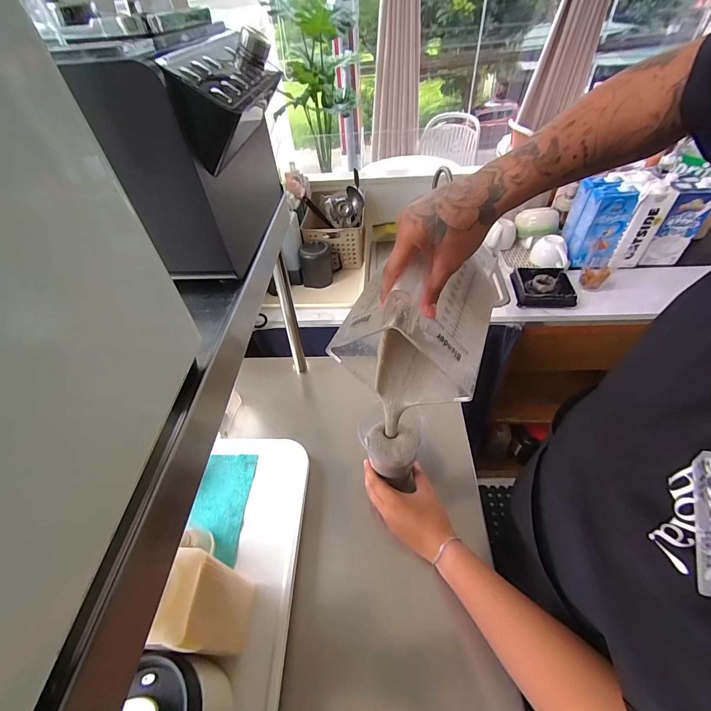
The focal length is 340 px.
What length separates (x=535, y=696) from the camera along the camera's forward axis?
0.304m

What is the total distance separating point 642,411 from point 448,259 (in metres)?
0.208

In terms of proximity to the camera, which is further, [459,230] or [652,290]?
[652,290]

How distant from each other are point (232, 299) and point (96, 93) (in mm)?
176

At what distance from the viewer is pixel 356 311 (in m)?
0.433

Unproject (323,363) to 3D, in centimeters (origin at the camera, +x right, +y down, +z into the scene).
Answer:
(-7.0, 1.7, 75.9)

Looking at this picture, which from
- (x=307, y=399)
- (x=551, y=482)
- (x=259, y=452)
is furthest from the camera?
(x=307, y=399)

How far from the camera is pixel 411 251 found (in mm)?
326

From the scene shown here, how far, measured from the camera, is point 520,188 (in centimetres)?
31.1

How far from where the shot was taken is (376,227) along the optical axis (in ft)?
3.685

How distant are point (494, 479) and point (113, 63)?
1524mm

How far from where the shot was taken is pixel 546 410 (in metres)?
1.130

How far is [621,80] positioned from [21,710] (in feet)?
2.783

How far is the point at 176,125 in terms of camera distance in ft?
0.835

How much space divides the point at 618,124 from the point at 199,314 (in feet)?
1.396

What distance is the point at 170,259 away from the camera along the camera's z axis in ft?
1.095

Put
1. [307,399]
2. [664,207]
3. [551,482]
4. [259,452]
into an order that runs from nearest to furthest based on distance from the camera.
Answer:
[551,482]
[259,452]
[307,399]
[664,207]

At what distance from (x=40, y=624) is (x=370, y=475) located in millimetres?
444

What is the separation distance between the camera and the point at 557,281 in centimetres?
88.8

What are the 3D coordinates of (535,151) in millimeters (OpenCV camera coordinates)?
(163, -185, 312)

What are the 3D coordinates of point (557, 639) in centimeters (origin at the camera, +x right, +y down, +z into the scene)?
(18.9, 26.5, 32.2)

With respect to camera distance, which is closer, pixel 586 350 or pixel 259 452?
pixel 259 452

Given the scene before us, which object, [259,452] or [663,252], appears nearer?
[259,452]
